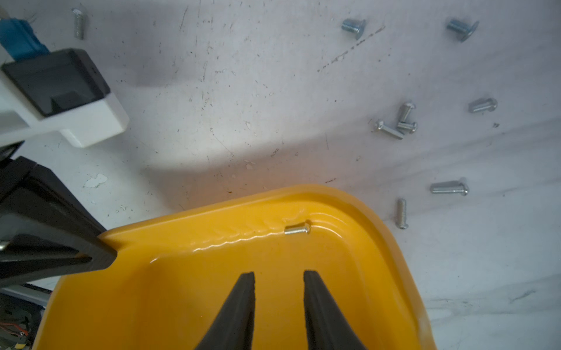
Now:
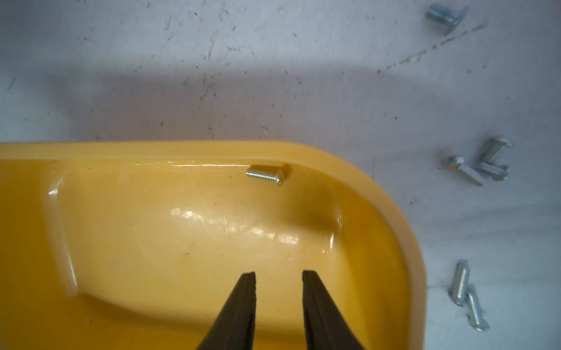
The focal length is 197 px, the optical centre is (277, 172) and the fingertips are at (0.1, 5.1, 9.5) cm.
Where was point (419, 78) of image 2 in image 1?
[346, 70]
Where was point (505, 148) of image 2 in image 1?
[411, 110]
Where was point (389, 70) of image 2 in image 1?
[325, 68]
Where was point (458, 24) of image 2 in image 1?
[363, 31]
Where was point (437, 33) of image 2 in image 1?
[352, 39]
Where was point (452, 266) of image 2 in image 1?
[394, 202]
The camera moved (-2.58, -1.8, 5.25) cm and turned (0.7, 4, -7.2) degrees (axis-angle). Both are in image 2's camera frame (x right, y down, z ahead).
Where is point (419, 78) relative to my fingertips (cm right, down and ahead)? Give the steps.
In image 1: (346, 70)
Lens distortion: small
Corrected for the turn = (346, 70) rotated by (-0.7, -4, 7.2) degrees = (342, 84)
Shift in x = 342 - 419 = -77 px
Pixels from centre = 342 - 277 = 65 px
Depth = (focal length × move right - pixels from centre × move ahead) / shift = (197 × (-2.58) - 65 × 5.25) / (-77) = (-508.26 - 341.25) / (-77) = -849.51 / (-77) = 11.0 cm
Right of the camera ≈ 8.0 cm
Down from the camera ≈ -4.9 cm
From the fingertips = (right, down, depth) - fingertips = (8.0, -4.9, 11.0) - (0.1, 5.1, 9.5) = (7.9, -10.0, 1.5) cm
Between the fingers? no
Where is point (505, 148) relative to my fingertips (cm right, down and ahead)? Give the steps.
In image 1: (411, 110)
Lens distortion: small
Corrected for the turn = (411, 110) rotated by (-0.7, -4, 7.2) degrees = (398, 131)
Shift in x = 398 - 505 = -107 px
Pixels from centre = 398 - 277 = 121 px
Depth = (focal length × move right - pixels from centre × move ahead) / shift = (197 × (-2.58) - 121 × 5.25) / (-107) = (-508.26 - 635.25) / (-107) = -1143.51 / (-107) = 10.7 cm
Right of the camera = (x - centre x) × depth / focal length = (505 - 277) × 10.7 / 197 = 12.4 cm
Down from the camera = (y - centre y) × depth / focal length = (148 - 172) × 10.7 / 197 = -1.3 cm
From the fingertips = (right, down, depth) - fingertips = (12.4, -1.3, 10.7) - (0.1, 5.1, 9.5) = (12.3, -6.4, 1.2) cm
Between the fingers? no
